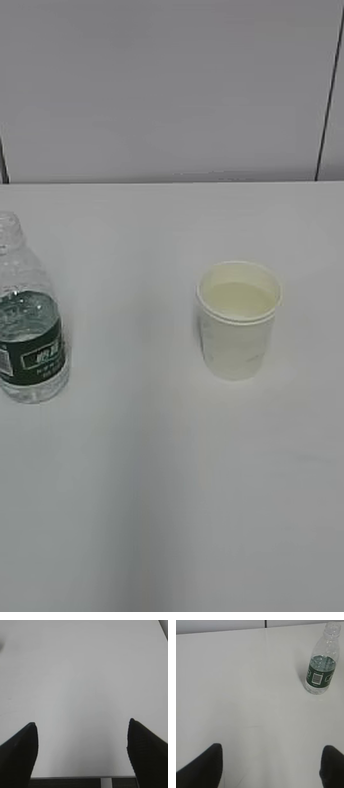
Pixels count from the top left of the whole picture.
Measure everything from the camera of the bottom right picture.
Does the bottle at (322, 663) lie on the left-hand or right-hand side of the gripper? Right
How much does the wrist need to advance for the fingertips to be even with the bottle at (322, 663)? 29.7 centimetres
